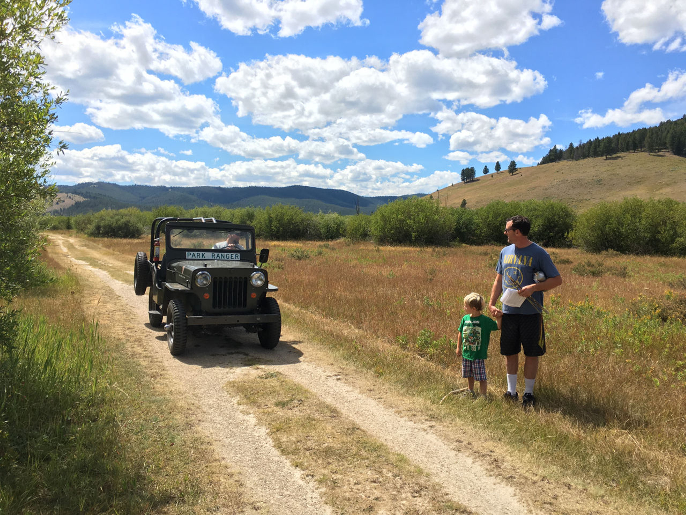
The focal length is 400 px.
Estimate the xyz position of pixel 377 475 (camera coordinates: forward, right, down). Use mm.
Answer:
(3523, 309, 1926)

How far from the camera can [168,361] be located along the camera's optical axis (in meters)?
6.55

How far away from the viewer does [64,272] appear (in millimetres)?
15602

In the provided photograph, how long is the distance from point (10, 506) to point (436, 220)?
1967 inches

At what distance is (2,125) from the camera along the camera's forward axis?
11.9ft

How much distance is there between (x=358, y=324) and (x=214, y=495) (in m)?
6.22

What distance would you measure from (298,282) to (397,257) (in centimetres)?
1416

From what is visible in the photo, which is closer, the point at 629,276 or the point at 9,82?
the point at 9,82

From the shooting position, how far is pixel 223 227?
336 inches

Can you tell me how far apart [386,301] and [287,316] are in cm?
302

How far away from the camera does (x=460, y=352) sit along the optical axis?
18.3ft

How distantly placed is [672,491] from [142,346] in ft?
24.8

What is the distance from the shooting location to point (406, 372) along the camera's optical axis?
19.7 feet

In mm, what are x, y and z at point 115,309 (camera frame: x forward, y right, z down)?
(10219, -5851, 1333)

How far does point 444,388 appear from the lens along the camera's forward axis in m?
5.41

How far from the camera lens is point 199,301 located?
6996 millimetres

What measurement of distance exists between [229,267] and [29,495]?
4.46 metres

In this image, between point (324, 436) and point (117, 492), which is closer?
point (117, 492)

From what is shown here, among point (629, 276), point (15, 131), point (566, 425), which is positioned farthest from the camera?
point (629, 276)

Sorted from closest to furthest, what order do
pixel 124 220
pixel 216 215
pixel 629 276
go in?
pixel 629 276, pixel 124 220, pixel 216 215

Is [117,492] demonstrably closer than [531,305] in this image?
Yes

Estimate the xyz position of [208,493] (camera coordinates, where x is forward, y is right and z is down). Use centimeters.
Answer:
(320, -108, 190)

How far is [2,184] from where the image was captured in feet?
11.1
